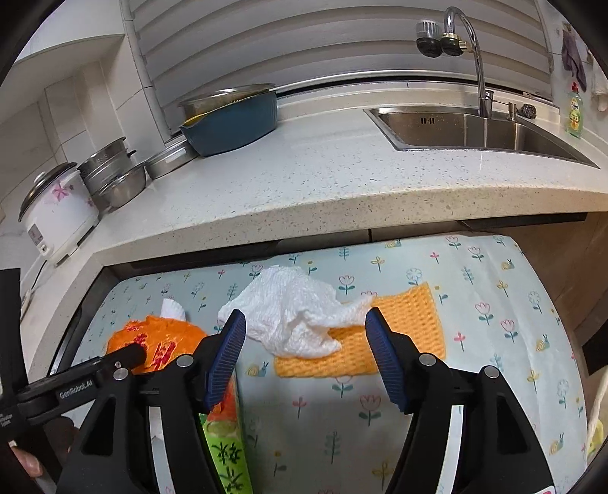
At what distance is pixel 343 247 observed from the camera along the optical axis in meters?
0.27

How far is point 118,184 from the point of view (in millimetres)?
469

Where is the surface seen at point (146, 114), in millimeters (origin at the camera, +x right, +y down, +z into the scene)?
(-627, -554, 644)

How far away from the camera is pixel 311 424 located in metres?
0.14

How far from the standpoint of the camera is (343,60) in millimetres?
546

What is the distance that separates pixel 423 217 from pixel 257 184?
0.20 m

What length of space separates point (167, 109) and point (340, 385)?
1.03 metres

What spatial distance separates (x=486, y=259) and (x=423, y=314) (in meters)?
0.12

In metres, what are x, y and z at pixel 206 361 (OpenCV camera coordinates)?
(-0.037, 0.040, 0.077)

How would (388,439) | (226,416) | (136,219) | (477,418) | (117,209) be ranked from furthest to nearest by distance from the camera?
(117,209) → (136,219) → (226,416) → (388,439) → (477,418)

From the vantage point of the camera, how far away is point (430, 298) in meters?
0.17

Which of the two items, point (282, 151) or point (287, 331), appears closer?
point (287, 331)

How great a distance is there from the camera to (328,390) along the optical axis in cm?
15.4

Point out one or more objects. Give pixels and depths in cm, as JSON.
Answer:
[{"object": "orange cloth", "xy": [418, 317], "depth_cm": 16.3}, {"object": "sink", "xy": [475, 129], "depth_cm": 49.6}, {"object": "crumpled white paper towel", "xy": [293, 311], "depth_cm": 15.0}, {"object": "flowered mat", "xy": [494, 342], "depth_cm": 13.6}]

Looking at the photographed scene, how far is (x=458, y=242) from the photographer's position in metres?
0.22

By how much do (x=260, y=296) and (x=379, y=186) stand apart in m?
0.16

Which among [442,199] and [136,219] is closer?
[442,199]

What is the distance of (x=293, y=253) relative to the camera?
0.28 meters
